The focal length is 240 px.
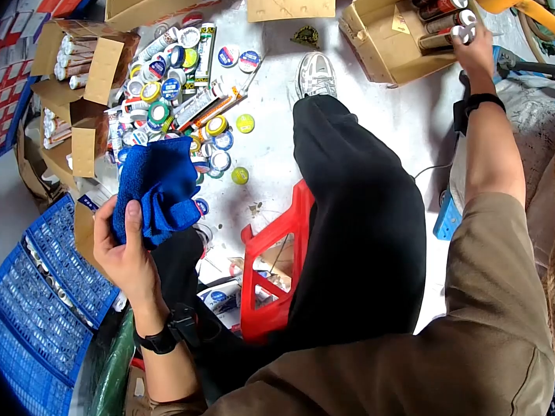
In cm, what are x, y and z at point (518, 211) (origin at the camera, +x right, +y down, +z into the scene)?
(25.9, 0.9, 16.4)

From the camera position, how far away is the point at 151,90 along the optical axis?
59.8cm

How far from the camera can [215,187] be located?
881mm

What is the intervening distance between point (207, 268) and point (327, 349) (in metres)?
0.91

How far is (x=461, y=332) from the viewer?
0.440ft

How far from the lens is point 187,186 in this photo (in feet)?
0.98

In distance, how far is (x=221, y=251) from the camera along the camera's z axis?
104.6cm

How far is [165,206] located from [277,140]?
575 millimetres

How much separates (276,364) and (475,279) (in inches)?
10.75

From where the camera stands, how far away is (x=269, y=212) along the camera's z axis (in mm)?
907

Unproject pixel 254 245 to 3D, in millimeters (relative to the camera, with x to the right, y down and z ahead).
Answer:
(-78, 125, 803)

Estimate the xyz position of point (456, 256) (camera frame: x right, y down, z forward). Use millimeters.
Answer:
(190, 58, 205)

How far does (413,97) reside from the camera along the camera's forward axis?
63.3 centimetres

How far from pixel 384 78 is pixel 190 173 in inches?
17.08

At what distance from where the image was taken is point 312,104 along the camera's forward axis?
46.3 centimetres

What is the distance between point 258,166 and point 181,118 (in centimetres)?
31.3

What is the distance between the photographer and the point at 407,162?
740 millimetres

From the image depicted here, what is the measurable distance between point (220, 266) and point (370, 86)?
3.125 feet
